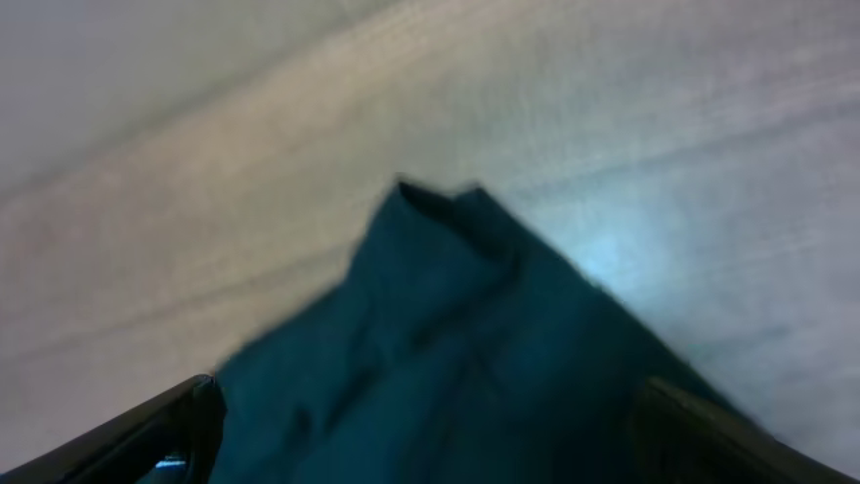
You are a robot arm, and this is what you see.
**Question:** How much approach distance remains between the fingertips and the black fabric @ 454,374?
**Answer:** 4.1 in

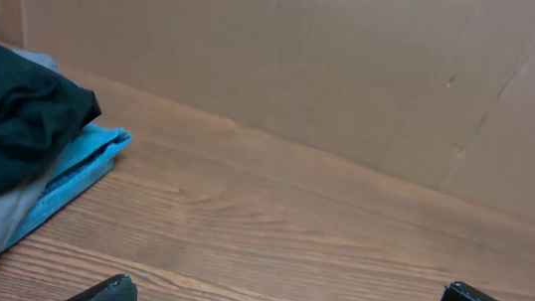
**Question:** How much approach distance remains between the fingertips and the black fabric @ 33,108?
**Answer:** 6.7 in

